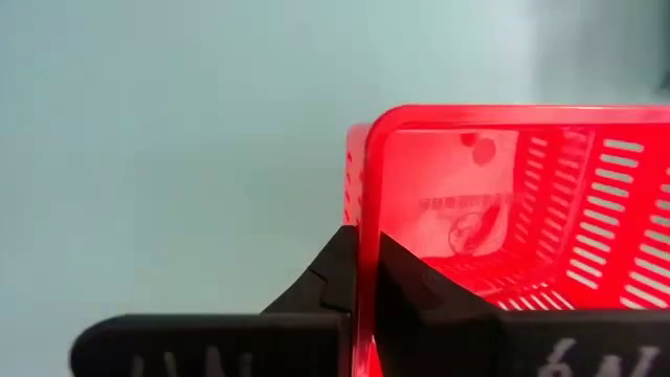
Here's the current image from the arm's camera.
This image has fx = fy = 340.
| depth at the spot at pixel 466,220 | 0.18 m |
| nearer item, the spot at pixel 401,250 vs the spot at pixel 101,72 | The spot at pixel 401,250 |
| the spot at pixel 229,29 distance from viewpoint | 0.21 m |
| the spot at pixel 69,187 distance from lens | 0.19 m |
